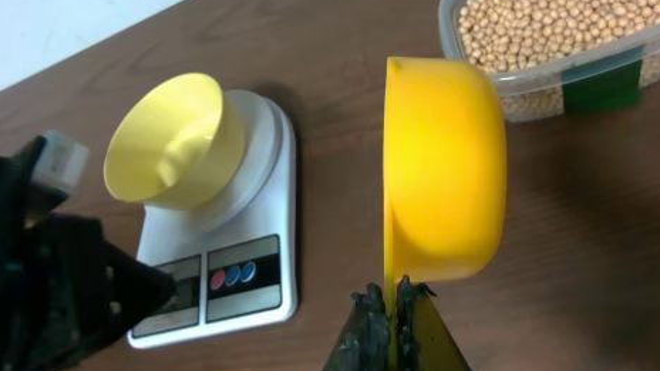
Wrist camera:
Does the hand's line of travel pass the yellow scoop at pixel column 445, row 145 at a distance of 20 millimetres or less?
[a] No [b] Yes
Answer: a
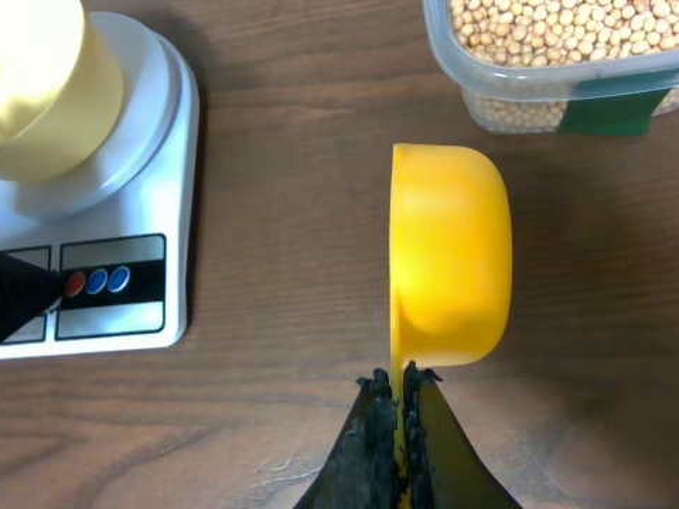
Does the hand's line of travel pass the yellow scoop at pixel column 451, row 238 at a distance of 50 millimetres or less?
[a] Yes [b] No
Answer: a
